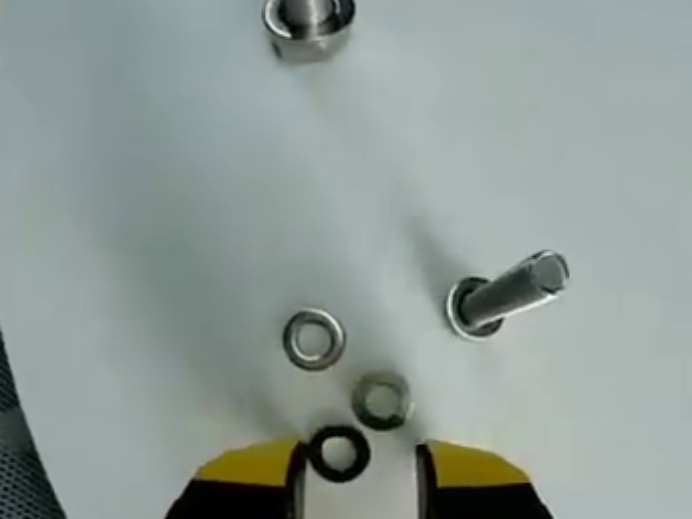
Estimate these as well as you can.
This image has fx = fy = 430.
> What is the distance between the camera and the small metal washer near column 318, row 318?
13.7 cm
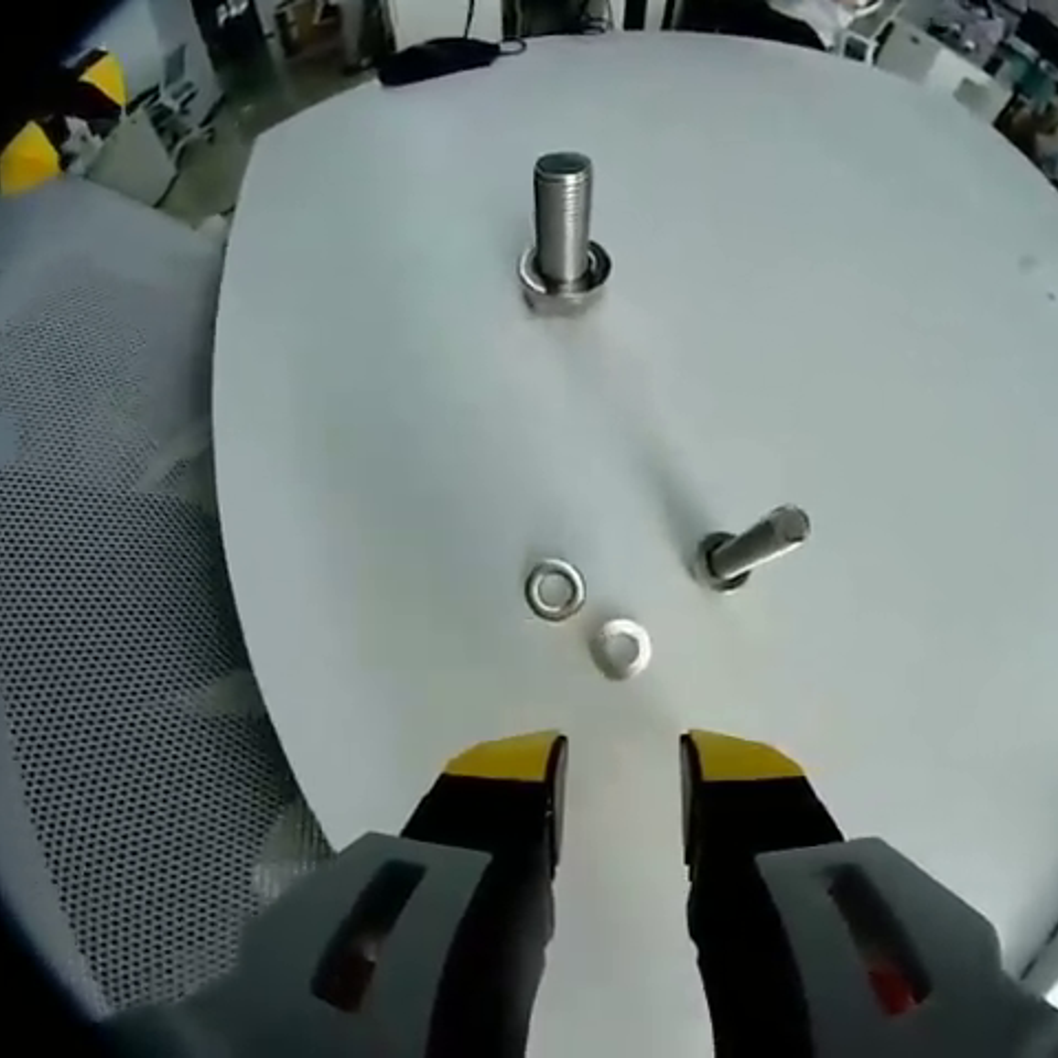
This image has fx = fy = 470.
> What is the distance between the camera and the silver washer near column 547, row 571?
15.3 cm
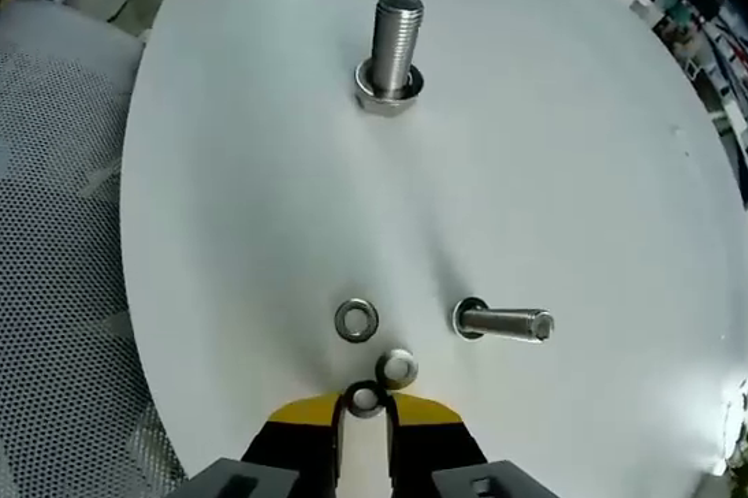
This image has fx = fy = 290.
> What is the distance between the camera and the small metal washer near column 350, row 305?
13.1 cm
